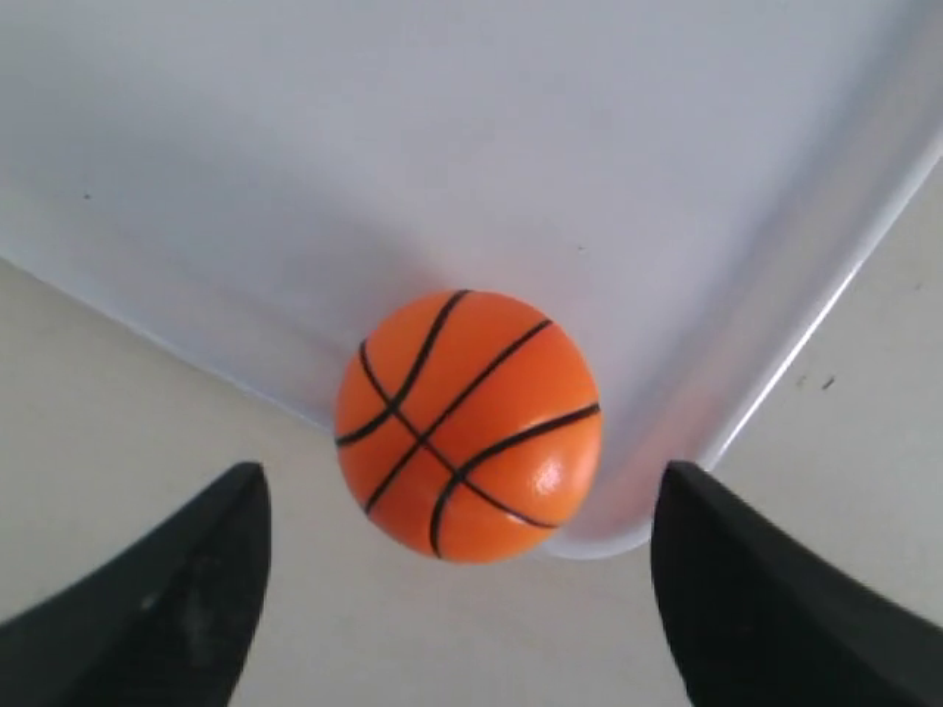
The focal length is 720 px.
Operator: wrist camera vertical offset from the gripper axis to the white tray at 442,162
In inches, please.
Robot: Approximately 1.8 inches up.
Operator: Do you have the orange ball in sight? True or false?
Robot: true
